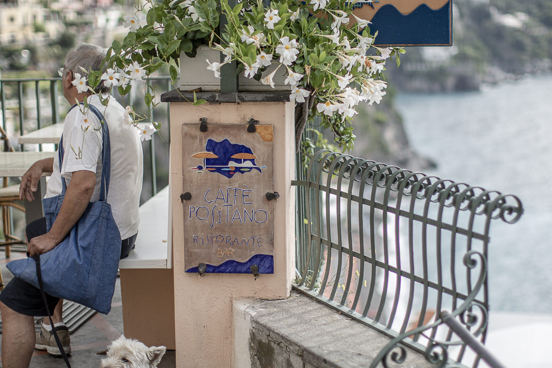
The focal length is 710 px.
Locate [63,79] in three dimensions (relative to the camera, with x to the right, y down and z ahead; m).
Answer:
(-0.81, -0.40, 2.75)

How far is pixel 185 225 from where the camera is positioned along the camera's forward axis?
104 inches

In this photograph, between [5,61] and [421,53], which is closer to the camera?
[5,61]

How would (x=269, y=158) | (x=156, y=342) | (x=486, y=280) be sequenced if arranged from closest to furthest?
(x=486, y=280)
(x=269, y=158)
(x=156, y=342)

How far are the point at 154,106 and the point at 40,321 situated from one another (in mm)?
1334

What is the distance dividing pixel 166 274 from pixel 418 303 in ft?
123

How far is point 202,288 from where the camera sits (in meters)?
2.70

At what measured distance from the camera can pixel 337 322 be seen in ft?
8.22

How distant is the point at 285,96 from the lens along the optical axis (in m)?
2.50

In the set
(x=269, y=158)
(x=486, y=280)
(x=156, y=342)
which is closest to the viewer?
(x=486, y=280)

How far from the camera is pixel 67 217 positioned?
8.60 feet

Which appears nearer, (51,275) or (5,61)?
(51,275)

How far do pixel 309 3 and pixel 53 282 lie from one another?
53.8 inches

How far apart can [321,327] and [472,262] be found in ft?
2.41

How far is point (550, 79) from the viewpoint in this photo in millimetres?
68660

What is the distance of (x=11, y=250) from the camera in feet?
16.5

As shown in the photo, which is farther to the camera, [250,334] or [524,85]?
[524,85]

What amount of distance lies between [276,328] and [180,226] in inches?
20.9

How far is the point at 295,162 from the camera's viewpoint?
2828 millimetres

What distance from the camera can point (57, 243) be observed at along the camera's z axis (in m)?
2.65

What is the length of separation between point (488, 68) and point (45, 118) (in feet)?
147

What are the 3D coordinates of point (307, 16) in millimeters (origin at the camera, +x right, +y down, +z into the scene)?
(110, -587, 2480)

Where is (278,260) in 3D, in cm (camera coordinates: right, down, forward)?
(1, 29, 264)
